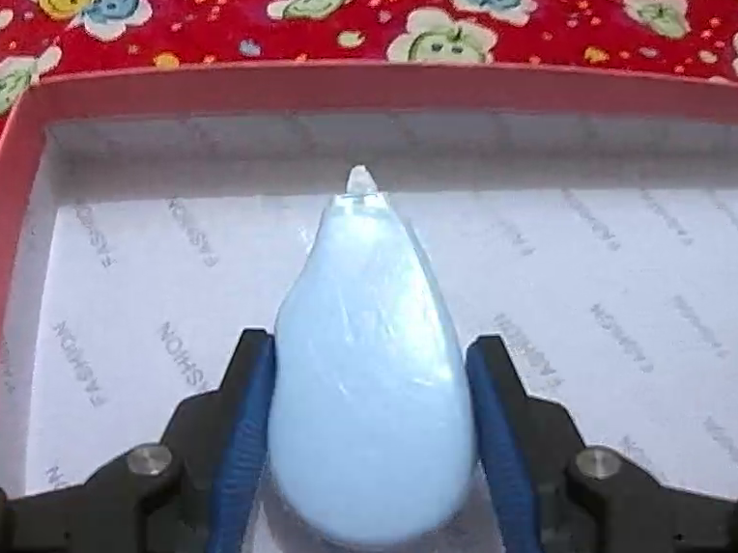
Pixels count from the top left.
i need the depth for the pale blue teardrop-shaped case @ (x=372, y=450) The pale blue teardrop-shaped case @ (x=372, y=450) appears at a camera distance of 101 millimeters.
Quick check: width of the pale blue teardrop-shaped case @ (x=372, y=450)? The pale blue teardrop-shaped case @ (x=372, y=450) measures 36 millimeters across.
